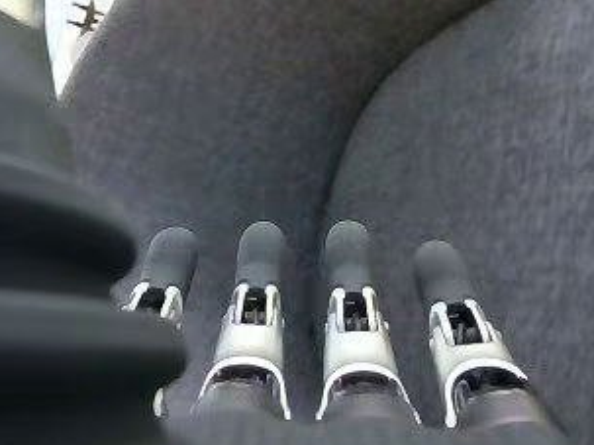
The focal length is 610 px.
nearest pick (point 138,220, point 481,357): Point 481,357.
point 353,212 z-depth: 0.770 m.
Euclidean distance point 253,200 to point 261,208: 0.015 m.
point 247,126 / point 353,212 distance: 0.194 m.
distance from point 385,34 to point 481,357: 0.678 m.
